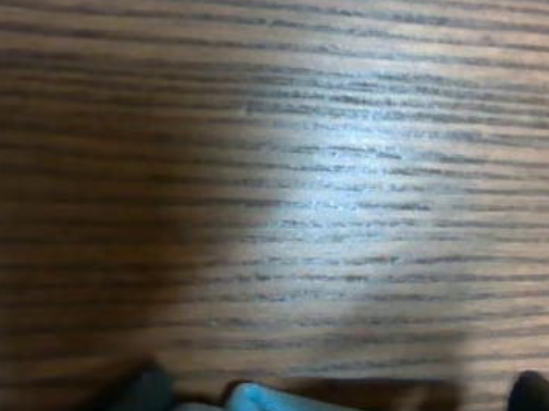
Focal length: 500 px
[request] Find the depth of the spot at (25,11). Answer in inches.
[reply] Roughly 3.7 inches from the viewpoint.
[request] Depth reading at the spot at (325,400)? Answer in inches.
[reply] I'd say 4.2 inches.
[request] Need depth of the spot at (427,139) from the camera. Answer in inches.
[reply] It's roughly 4.1 inches from the lens.
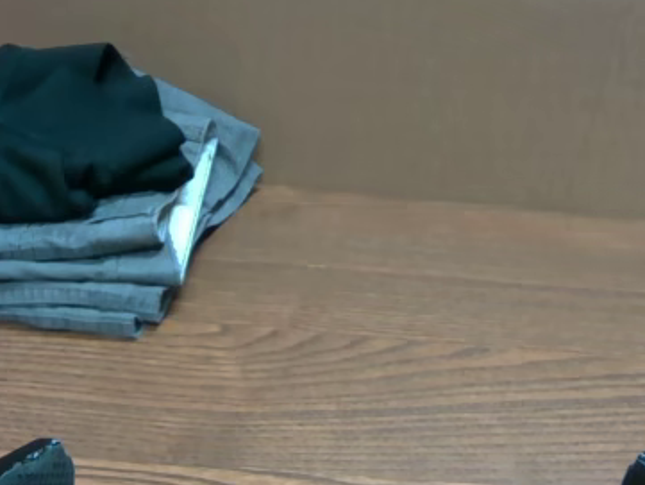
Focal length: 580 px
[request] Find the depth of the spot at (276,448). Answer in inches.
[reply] Roughly 12.1 inches from the viewpoint.
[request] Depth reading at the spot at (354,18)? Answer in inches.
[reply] I'd say 21.0 inches.
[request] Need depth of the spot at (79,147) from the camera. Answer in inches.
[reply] It's roughly 16.5 inches from the lens.
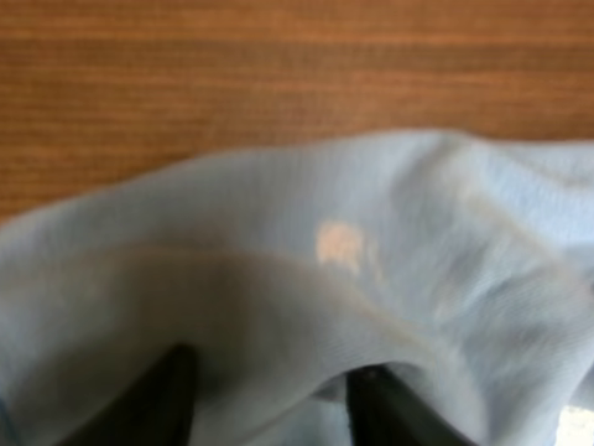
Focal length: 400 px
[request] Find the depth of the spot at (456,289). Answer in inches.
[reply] Roughly 4.8 inches from the viewpoint.
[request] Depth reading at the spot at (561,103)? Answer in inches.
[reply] I'd say 5.7 inches.
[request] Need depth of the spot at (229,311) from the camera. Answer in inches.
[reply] It's roughly 4.4 inches from the lens.
